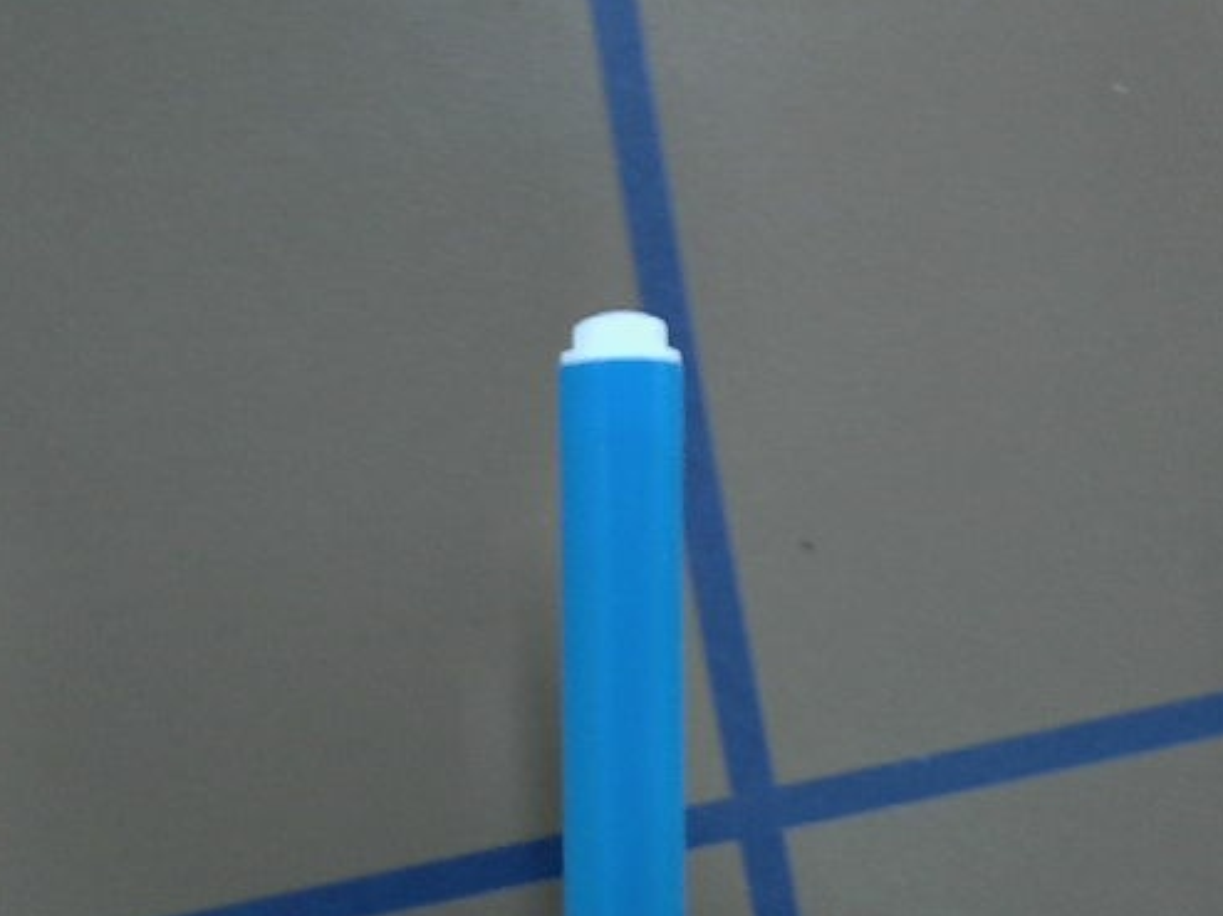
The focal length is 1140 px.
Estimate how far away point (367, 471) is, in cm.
25.0
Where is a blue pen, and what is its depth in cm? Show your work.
Pixel: (620, 377)
Opposite edges: (566, 698), (683, 697)
Size in the image = sqrt((683 - 566)^2 + (698 - 697)^2) = 117 px
Physical size ≈ 1.6 cm
Distance = focal length * physical size / size in the image = 1140 * 1.6 / 117 = 15.6 cm
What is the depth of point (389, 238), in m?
0.247
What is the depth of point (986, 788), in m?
0.257
